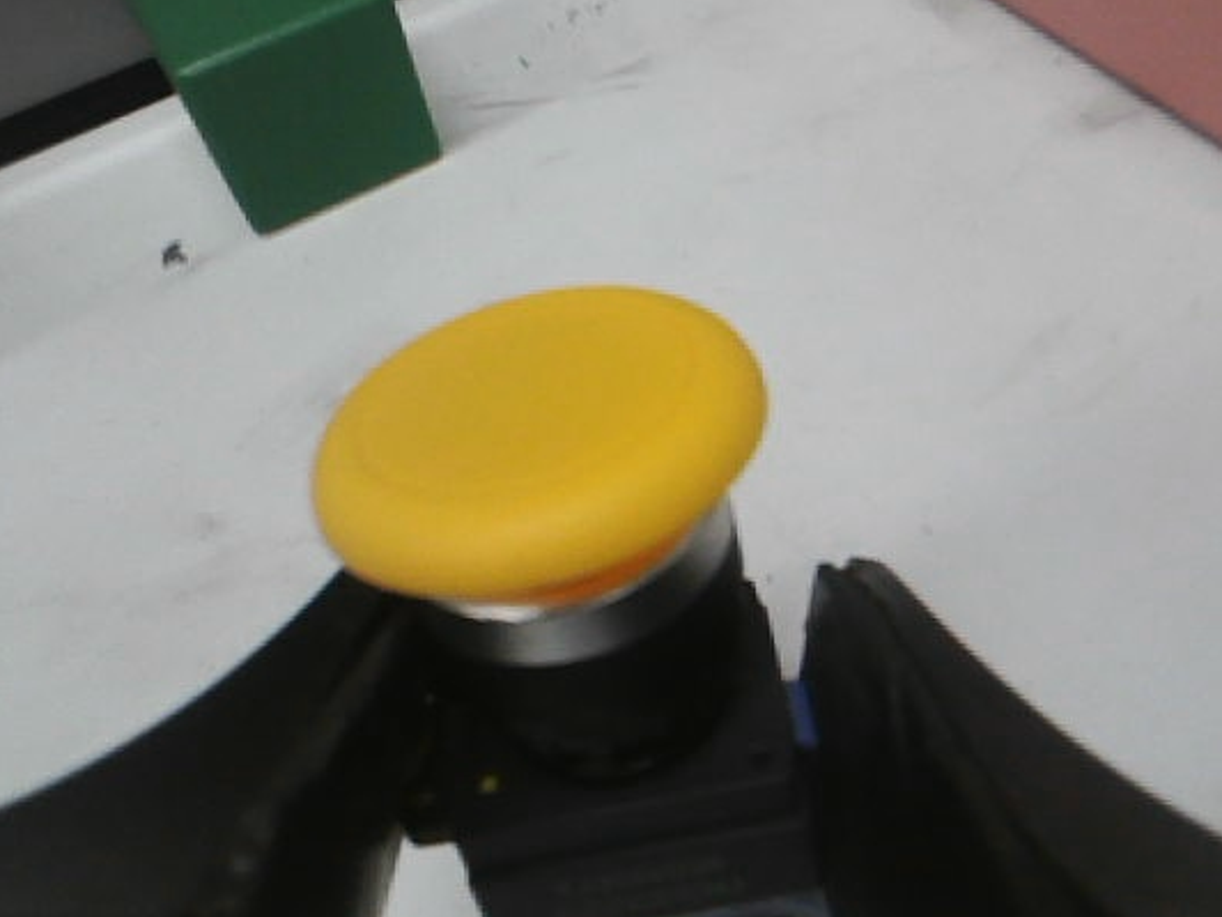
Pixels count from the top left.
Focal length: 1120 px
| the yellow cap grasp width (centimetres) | 3.9 |
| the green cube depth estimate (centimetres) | 23.6 |
